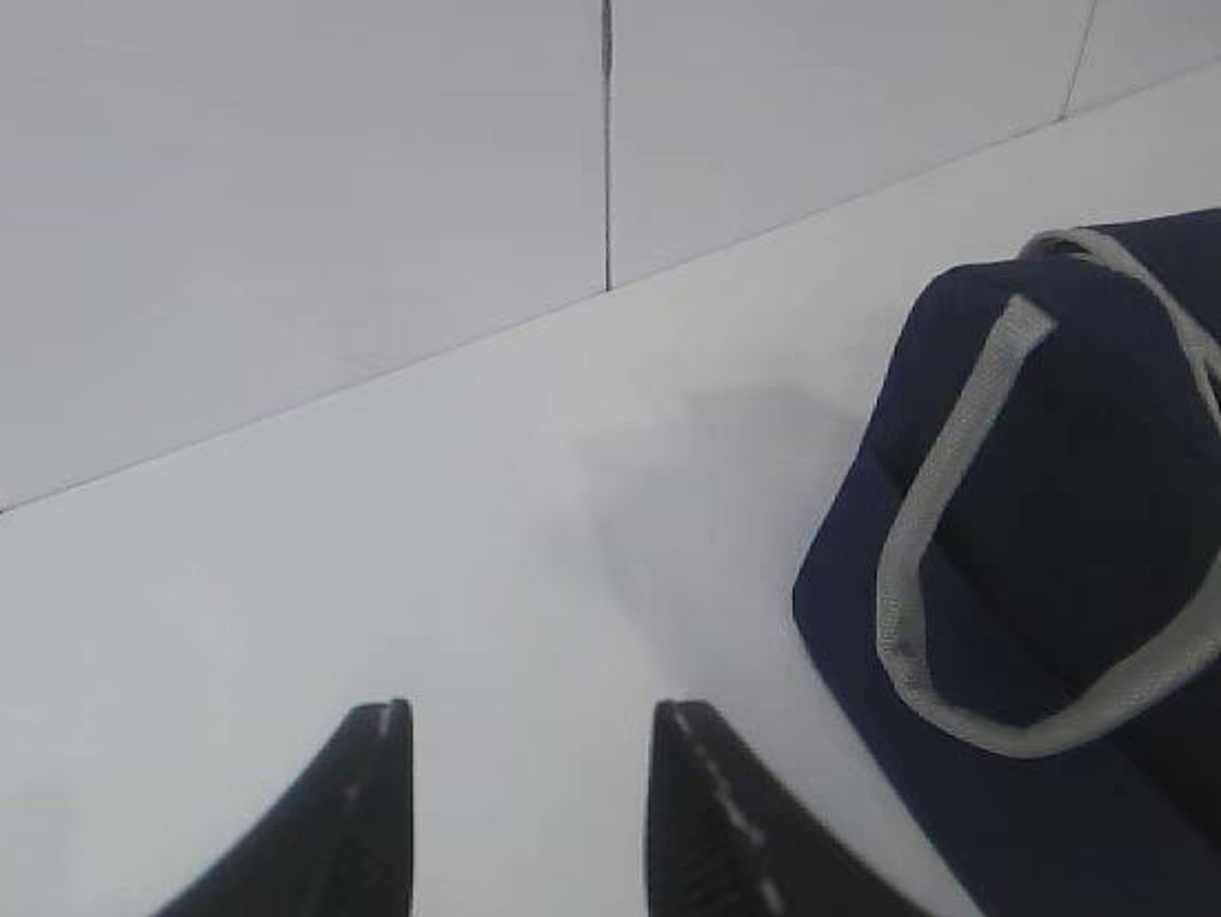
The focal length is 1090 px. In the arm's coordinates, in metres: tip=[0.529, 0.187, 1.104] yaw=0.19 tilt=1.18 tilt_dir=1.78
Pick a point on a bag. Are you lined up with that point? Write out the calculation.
Bag: at (1044, 598)
Going straight down, the gripper lands: below the image
Error right in the image ≈ 0.157 m
Error up in the image ≈ 0.166 m
Image right, in the arm's axes = (cos(yaw), sin(yaw)) = (cos(0.19), sin(0.19)) = (0.982, 0.189)
Image up, in the arm's axes = (-sin(yaw), cos(yaw)) = (-0.189, 0.982)
Move = error right * image right + error up * image up = 0.157 * (0.982, 0.189) + 0.166 * (-0.189, 0.982) = (0.123, 0.193) m
New position = tip + move = (0.529, 0.187) + (0.123, 0.193) = (0.652, 0.380) m
Length of the move = sqrt(0.123^2 + 0.193^2) = 0.229 m
Lined up (within 0.02 m)? 0.229 >= 0.02, so no
